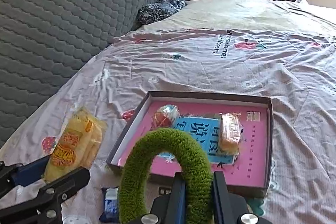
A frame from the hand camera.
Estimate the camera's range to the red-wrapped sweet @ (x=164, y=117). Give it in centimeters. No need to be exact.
44 cm
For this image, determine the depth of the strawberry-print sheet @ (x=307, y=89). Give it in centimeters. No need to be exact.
51 cm
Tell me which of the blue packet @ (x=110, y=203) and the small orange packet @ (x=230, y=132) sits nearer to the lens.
the blue packet
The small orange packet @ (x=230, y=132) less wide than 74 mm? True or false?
true
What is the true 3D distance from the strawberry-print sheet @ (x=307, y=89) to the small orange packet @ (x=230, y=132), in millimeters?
269 mm
